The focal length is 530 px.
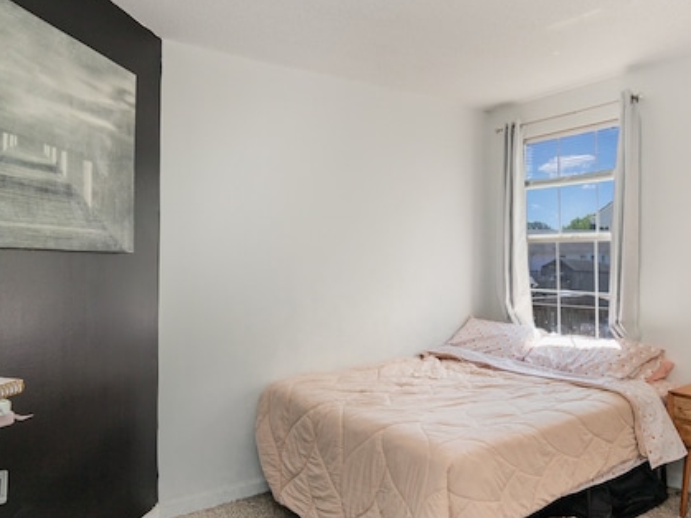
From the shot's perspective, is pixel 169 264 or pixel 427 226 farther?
pixel 427 226

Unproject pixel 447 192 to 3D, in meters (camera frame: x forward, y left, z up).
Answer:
(4.04, -0.78, 0.51)

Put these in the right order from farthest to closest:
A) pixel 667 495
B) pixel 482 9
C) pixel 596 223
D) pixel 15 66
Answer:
pixel 596 223
pixel 667 495
pixel 482 9
pixel 15 66

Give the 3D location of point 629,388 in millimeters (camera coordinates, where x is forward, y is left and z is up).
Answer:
(2738, -1455, -662)

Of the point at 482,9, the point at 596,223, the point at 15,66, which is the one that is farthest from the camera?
the point at 596,223

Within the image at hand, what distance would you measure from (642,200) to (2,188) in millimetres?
3326

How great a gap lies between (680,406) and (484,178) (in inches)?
85.2

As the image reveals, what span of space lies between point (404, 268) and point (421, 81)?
127 cm

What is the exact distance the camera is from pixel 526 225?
399cm

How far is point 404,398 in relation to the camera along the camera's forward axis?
2695 millimetres

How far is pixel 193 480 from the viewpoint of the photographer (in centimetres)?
285

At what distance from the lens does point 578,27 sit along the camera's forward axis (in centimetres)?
264

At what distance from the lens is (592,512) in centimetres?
253

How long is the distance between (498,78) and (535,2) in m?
1.07

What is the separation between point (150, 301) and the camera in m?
2.67

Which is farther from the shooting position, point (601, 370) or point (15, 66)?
point (601, 370)

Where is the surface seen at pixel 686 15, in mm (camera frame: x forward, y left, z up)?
(2514, -1624, 1158)

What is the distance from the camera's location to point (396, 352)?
147 inches

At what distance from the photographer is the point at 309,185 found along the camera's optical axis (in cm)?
331

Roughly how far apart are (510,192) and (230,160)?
211 cm

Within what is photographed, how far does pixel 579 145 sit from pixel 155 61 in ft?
9.22

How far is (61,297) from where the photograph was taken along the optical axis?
2.12 m
